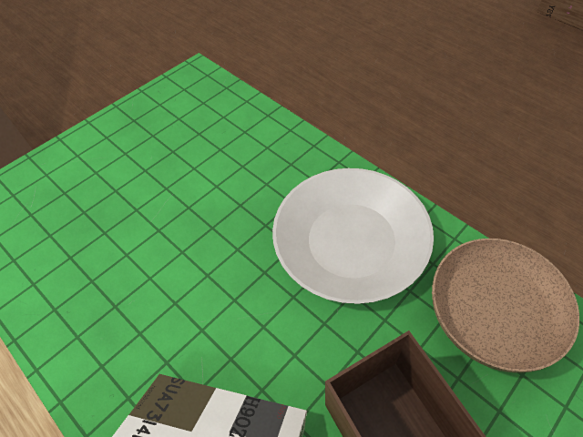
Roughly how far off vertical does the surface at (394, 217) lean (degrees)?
61°

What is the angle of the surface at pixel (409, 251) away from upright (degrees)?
58°

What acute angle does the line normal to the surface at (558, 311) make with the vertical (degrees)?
49°

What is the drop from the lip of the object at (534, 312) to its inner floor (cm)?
2.0 cm

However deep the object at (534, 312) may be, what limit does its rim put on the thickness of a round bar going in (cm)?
11.3 cm

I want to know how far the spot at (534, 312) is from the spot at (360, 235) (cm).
16.4 cm

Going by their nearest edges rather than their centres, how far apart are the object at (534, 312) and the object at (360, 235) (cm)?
1.0 cm

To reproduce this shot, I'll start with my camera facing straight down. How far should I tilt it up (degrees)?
35°

